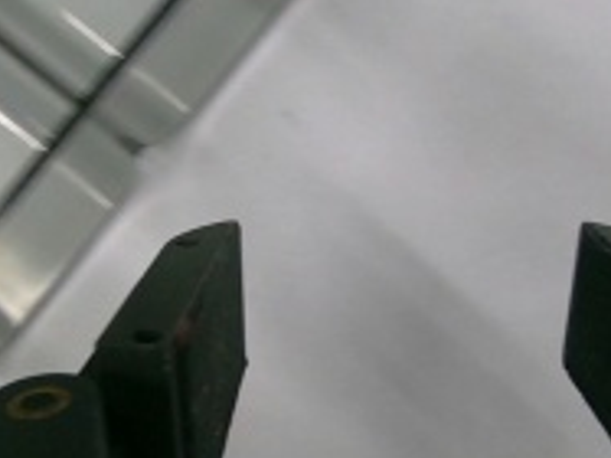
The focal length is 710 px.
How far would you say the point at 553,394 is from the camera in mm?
148

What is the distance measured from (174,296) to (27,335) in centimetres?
8.6

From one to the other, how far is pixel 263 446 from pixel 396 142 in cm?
7.1

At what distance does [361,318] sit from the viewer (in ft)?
0.494

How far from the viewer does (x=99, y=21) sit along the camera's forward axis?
156 mm

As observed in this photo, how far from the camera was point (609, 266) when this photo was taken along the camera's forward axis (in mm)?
89

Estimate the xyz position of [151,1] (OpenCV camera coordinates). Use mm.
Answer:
(-33, -49, 156)

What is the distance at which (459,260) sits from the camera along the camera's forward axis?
0.150m

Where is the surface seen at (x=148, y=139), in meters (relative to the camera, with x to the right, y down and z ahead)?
(-0.033, -0.019, 0.154)

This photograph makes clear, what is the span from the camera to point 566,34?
0.151 meters

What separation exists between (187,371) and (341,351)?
0.080 metres

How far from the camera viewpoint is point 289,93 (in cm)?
15.4

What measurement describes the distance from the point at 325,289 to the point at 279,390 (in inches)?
0.93

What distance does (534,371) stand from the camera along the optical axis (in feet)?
0.486

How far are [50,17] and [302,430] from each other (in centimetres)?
10.3

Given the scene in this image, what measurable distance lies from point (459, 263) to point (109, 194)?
76mm

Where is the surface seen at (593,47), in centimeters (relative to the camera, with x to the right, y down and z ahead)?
(6.2, -3.9, 15.1)

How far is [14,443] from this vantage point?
0.203 ft
